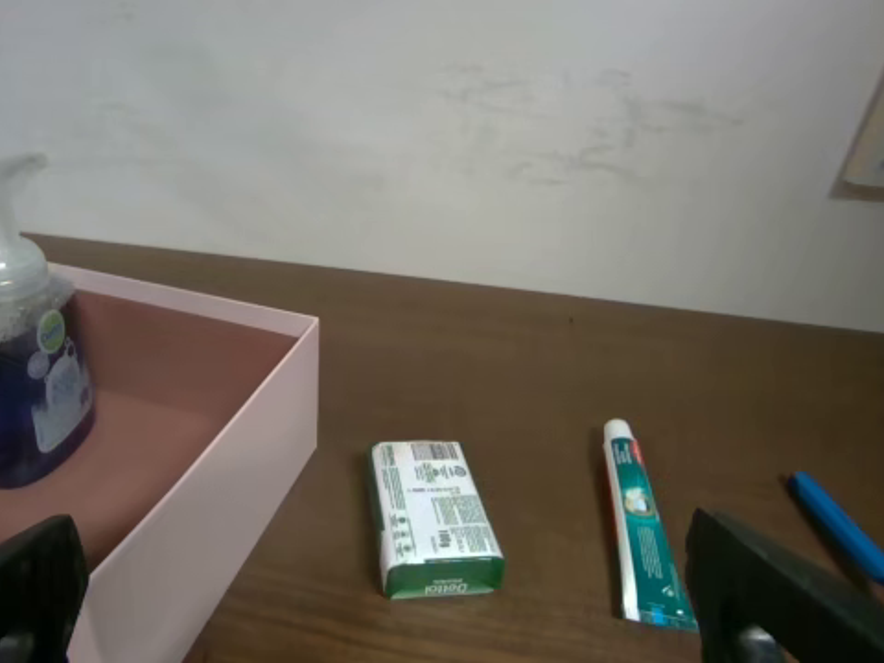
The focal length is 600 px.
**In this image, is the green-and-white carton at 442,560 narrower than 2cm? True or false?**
false

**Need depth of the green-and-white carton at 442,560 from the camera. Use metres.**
The camera is 0.274m from the green-and-white carton at 442,560.

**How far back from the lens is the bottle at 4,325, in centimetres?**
Looks like 29.5cm.

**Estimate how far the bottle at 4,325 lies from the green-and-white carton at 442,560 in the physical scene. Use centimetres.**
Best guess: 24.2cm.

